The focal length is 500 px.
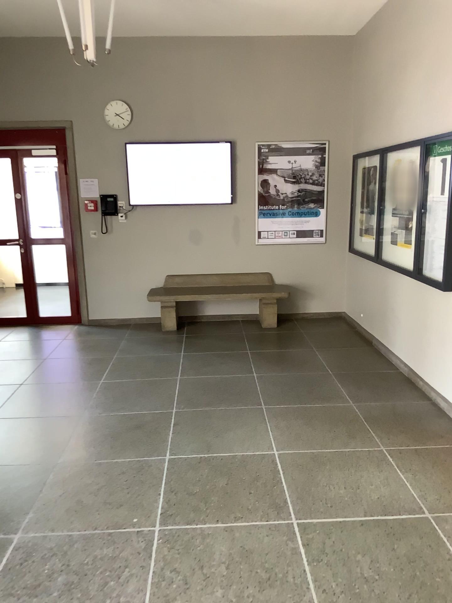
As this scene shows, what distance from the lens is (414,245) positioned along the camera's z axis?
423cm

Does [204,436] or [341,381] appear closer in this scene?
[204,436]

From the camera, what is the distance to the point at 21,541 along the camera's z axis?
2436 millimetres

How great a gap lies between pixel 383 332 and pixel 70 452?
308 cm

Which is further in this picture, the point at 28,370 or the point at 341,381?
the point at 28,370

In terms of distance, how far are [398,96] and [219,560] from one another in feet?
13.0

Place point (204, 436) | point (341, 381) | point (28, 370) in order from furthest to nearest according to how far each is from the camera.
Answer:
point (28, 370) > point (341, 381) > point (204, 436)

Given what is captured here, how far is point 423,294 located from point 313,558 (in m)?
2.51

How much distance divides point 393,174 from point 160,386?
9.16 ft

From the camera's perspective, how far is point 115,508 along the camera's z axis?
8.74 feet

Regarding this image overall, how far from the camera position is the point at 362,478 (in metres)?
2.88

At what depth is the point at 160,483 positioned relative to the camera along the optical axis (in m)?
2.88

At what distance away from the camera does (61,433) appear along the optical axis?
3498mm

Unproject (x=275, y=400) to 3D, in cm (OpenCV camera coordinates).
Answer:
(40, 83, 395)

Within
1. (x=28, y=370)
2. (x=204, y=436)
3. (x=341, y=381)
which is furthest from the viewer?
(x=28, y=370)

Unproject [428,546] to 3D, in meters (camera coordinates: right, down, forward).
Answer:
(0.94, 1.17, 2.34)

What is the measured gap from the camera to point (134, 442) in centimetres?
335

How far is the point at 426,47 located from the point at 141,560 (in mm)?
4053

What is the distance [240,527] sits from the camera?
2.48 meters

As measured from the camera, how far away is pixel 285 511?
8.52 ft

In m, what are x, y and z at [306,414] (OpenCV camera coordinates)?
(0.59, 0.88, 3.69)

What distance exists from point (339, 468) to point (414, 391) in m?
1.44
